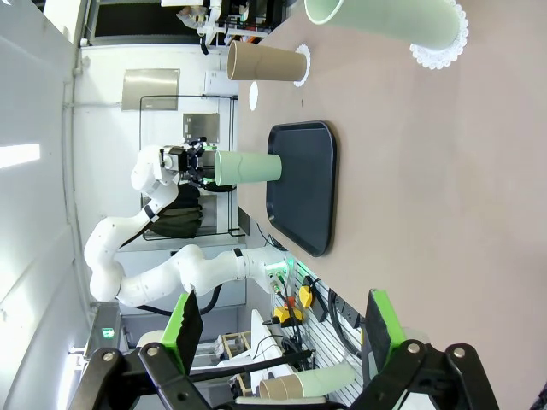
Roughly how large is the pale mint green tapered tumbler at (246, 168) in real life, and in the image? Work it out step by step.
True size ≈ 16.5 cm
Opposite edges: (214, 168), (281, 168)
Size in the image = 281 - 214 = 67 px
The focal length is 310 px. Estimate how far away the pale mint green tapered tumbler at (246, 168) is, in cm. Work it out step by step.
Distance from the camera = focal length * true size / size in the image = 310 * 16.5 / 67 = 76.3 cm
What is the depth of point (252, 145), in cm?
100.7
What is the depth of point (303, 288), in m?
0.952
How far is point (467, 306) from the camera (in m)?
0.286
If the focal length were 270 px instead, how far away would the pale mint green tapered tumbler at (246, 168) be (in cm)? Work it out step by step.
Distance from the camera = focal length * true size / size in the image = 270 * 16.5 / 67 = 66.5 cm
